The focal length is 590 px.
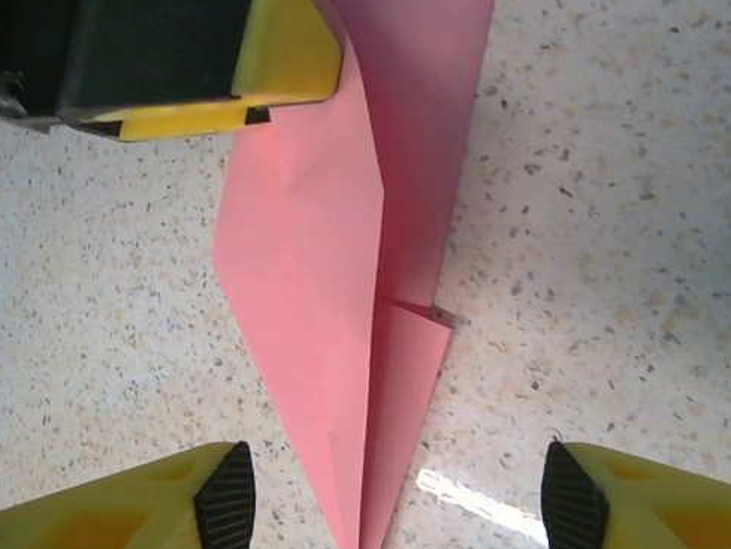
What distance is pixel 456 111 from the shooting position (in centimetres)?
17.6

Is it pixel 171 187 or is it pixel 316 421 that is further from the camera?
pixel 171 187

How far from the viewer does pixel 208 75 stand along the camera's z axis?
13.0cm

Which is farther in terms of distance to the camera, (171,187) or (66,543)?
(171,187)

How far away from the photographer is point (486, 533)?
17.2cm

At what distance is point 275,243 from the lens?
0.705ft

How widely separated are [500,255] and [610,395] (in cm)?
4.8

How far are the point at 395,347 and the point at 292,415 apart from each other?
0.052 m

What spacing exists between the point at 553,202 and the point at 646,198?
0.079 feet

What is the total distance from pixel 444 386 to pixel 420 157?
0.234 ft

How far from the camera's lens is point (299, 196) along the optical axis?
0.183 meters

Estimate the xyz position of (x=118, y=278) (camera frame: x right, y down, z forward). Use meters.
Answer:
(-0.111, 0.002, 0.268)

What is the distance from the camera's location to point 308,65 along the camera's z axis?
14.8 centimetres

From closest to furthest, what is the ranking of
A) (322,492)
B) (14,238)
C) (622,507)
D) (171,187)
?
(622,507), (322,492), (171,187), (14,238)

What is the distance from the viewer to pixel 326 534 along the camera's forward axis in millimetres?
204

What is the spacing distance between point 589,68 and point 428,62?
5.0cm

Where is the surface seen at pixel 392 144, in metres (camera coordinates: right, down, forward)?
(0.009, -0.042, 0.188)

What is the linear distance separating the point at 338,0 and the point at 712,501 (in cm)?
18.6

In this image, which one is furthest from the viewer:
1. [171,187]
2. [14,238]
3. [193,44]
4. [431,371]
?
[14,238]

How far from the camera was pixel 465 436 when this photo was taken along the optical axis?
0.175m

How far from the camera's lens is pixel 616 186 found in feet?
0.496

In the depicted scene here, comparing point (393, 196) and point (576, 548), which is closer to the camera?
point (576, 548)

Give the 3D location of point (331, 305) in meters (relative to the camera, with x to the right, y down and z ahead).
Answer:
(-0.011, 0.010, 0.185)
